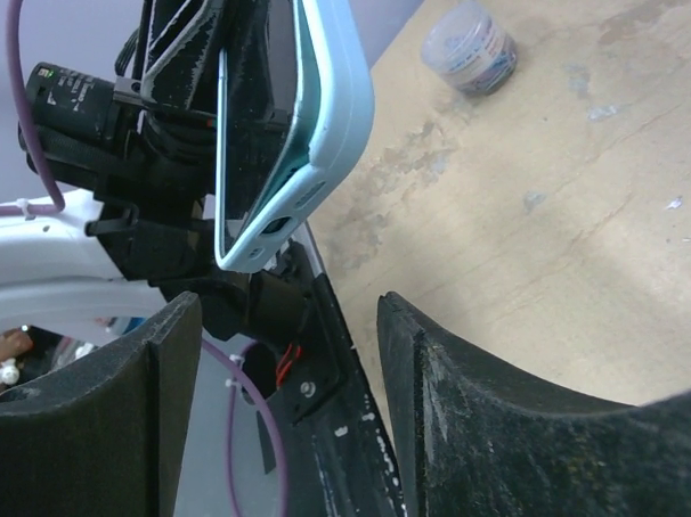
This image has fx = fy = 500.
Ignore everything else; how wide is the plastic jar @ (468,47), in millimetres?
It measures about 73 mm.
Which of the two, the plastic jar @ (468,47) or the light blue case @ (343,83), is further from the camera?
That's the plastic jar.
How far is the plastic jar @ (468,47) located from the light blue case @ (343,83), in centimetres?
About 33.7 cm apart.
